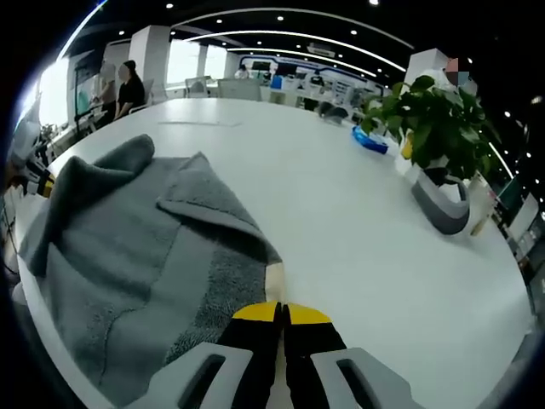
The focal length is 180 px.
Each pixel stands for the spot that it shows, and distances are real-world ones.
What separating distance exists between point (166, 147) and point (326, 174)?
0.30m

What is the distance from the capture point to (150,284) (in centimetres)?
10.4

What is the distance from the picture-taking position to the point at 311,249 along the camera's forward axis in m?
0.17

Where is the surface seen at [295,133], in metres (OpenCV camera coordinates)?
(0.044, -0.219, 0.436)

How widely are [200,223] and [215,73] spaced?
20.013ft

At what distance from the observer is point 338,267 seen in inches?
6.12

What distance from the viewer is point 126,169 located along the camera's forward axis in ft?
0.60

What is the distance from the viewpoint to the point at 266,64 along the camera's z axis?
397.4cm

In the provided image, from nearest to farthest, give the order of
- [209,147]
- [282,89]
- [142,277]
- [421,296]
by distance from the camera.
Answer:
[142,277] → [421,296] → [209,147] → [282,89]

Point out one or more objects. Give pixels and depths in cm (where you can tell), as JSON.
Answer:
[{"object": "potted plant", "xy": [438, 119]}, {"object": "towel", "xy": [128, 264], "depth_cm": 10.7}, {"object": "grey pot", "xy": [443, 206]}]

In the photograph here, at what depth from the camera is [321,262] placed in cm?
15.8

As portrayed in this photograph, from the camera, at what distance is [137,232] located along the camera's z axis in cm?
13.3

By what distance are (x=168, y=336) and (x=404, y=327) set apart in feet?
0.63

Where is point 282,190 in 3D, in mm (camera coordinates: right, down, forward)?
(4, -34, 228)

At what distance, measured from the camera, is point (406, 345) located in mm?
98

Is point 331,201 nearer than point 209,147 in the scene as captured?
Yes

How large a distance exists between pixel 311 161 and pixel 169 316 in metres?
0.31

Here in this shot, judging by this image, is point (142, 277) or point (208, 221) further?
point (208, 221)
